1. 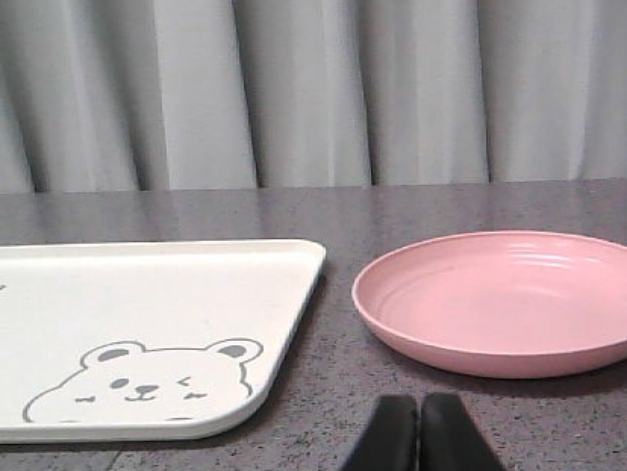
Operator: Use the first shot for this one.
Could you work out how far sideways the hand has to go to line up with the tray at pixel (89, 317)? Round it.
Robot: Left: 8 inches
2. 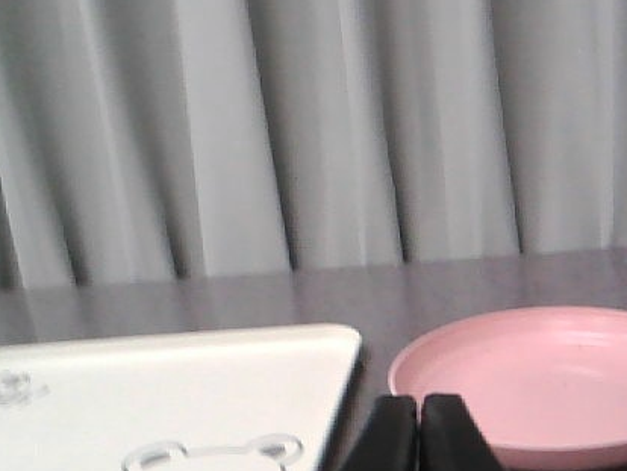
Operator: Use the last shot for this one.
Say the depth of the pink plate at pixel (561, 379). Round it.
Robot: 19 inches
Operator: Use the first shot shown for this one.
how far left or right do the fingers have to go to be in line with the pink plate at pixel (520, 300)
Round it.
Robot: Right: 3 inches
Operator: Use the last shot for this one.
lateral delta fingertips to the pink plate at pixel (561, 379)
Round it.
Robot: Right: 4 inches
